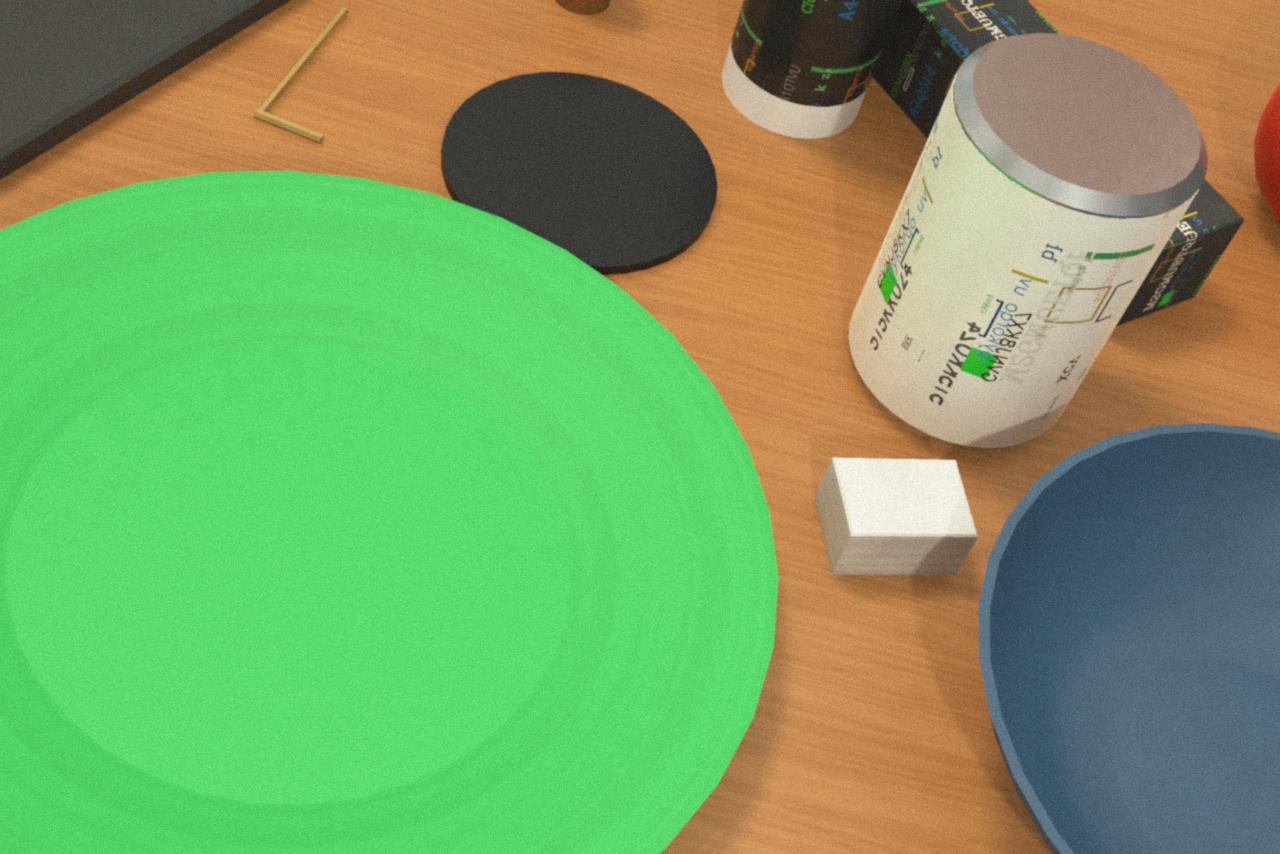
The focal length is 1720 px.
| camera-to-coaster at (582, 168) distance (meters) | 0.58 |
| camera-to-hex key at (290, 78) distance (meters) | 0.58 |
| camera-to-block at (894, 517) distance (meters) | 0.49 |
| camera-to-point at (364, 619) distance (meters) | 0.45 |
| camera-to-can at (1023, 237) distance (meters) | 0.47 |
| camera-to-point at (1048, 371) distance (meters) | 0.51 |
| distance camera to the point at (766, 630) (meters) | 0.45 |
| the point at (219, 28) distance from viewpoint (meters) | 0.58 |
